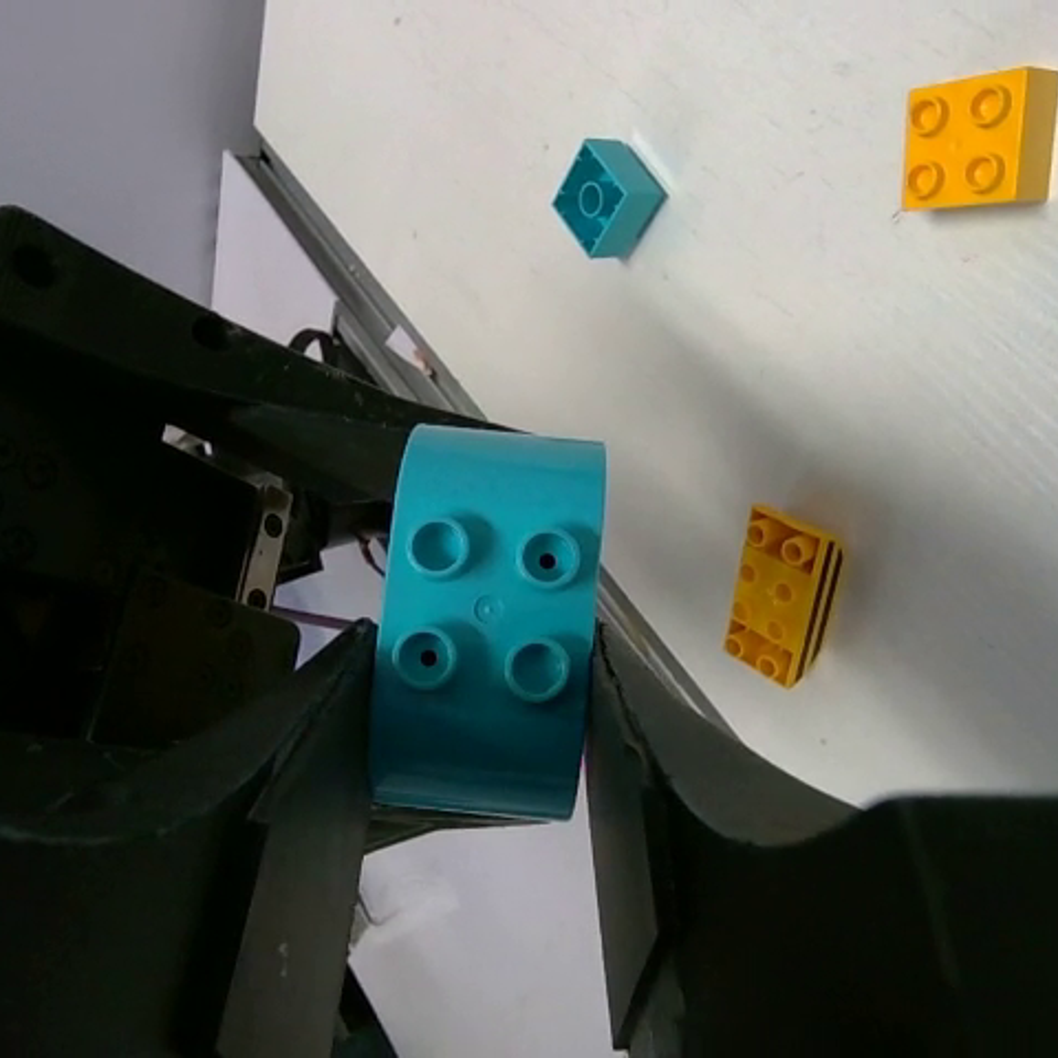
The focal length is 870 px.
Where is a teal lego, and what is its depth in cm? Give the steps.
Position in the image: (479, 642)
Opposite edges: (469, 813), (504, 433)
Apparent size = √((504 − 469)² + (813 − 433)²) = 382 px
Physical size ≈ 5.9 cm
Depth = focal length × physical size ÷ apparent size = 870 × 5.9 ÷ 382 = 13.4 cm
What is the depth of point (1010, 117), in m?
0.216
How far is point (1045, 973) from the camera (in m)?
0.030
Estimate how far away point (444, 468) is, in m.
0.132
